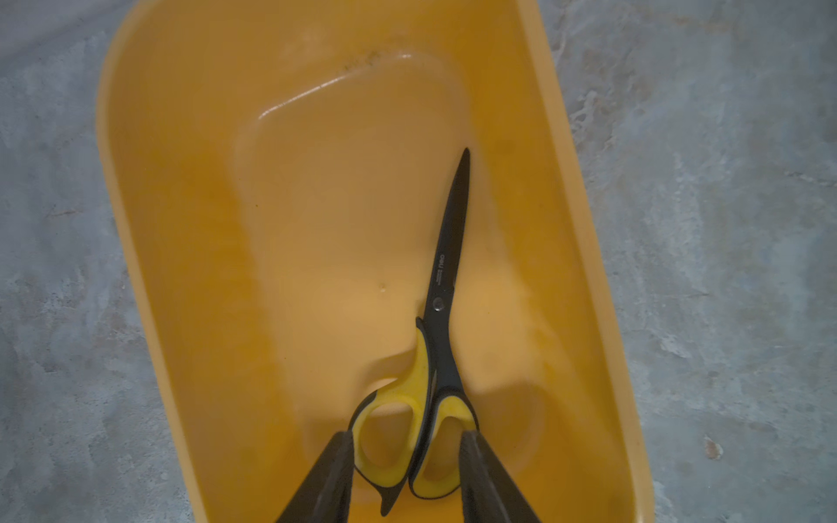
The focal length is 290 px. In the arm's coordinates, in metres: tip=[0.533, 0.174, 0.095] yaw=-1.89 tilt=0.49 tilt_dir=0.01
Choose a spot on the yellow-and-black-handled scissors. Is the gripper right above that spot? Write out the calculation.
Yellow-and-black-handled scissors: at (431, 391)
Where the gripper would land: (428, 377)
Gap right in the image ≈ 0.002 m
Gap up in the image ≈ -0.008 m
Image right, in the arm's axes = (cos(yaw), sin(yaw)) = (cos(-1.89), sin(-1.89)) = (-0.314, -0.949)
Image up, in the arm's axes = (-sin(yaw), cos(yaw)) = (0.949, -0.314)
Move = gap right · image right + gap up · image up = 0.002 · (-0.314, -0.949) + (-0.008) · (0.949, -0.314) = (-0.008, 0.001) m
New position = tip + move = (0.533, 0.174) + (-0.008, 0.001) = (0.525, 0.175) m
Length of the move = √((-0.008)² + 0.001²) = 0.008 m
Lined up (within 0.02 m)? 0.008 < 0.02, so yes
